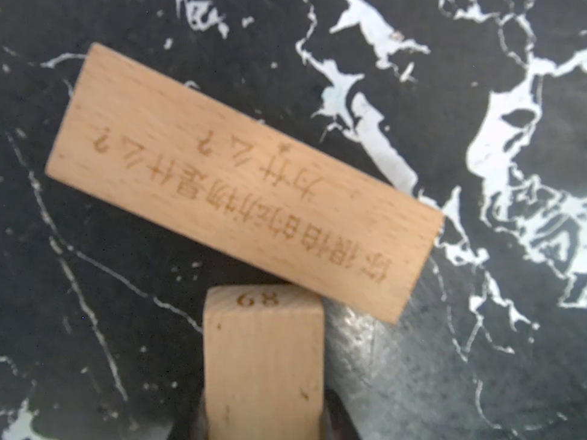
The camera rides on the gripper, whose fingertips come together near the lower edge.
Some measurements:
### I need to know whether the engraved tan block @ (244,184) is less than 3 centimetres from the hand's fingertips. Write 1 for yes and 0 for no.
0

### In a straight line, how far is the numbered tan block @ (262,359) from the fingertips in centimeters?
2.4 centimetres

